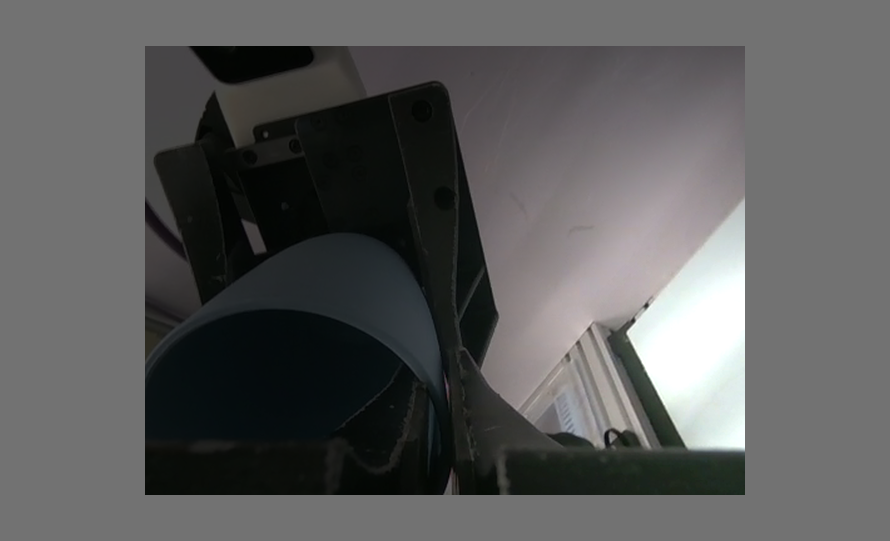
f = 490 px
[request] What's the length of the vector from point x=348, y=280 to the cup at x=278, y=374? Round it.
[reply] 6 cm
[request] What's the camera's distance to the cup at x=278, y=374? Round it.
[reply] 16 cm
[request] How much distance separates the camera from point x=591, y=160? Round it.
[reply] 64 cm
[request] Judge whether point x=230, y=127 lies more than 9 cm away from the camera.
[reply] yes
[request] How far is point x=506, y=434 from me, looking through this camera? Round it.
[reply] 8 cm
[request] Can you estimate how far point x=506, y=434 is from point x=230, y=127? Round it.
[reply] 17 cm
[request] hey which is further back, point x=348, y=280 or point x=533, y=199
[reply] point x=533, y=199
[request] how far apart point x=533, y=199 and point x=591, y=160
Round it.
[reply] 9 cm
